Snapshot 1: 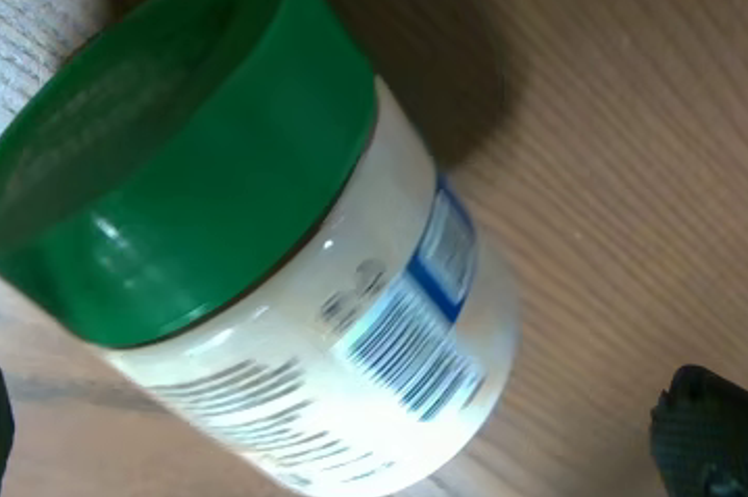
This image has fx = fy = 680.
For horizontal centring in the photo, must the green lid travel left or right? Right
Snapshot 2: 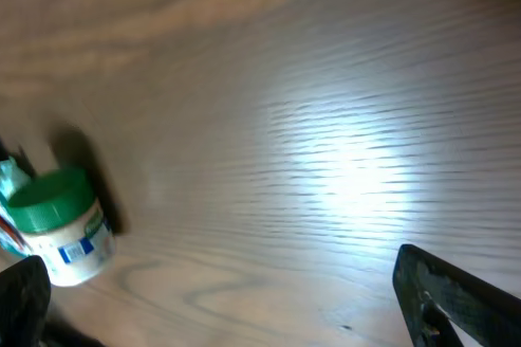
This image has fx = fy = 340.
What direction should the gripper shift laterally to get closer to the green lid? Left
